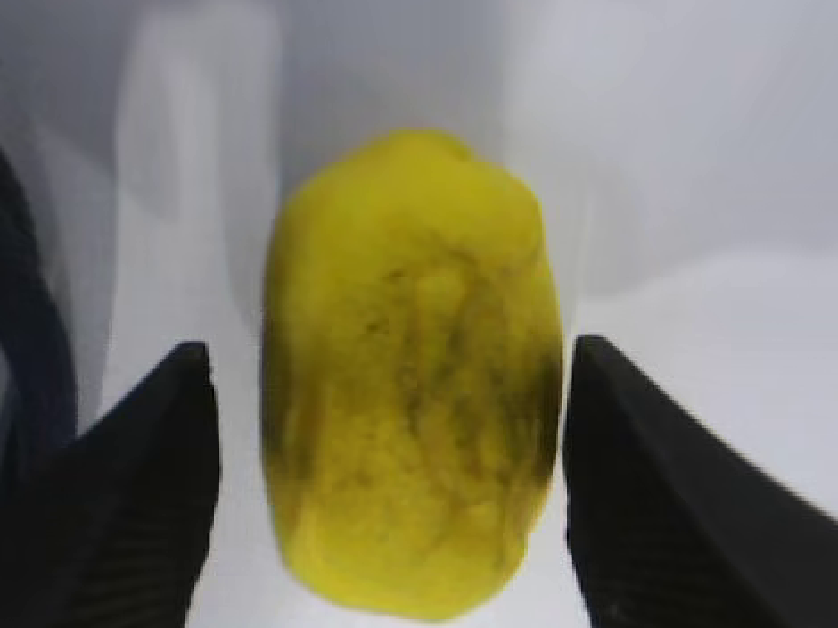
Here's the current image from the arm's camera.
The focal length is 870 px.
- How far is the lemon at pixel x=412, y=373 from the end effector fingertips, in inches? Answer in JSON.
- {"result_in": 0.6}
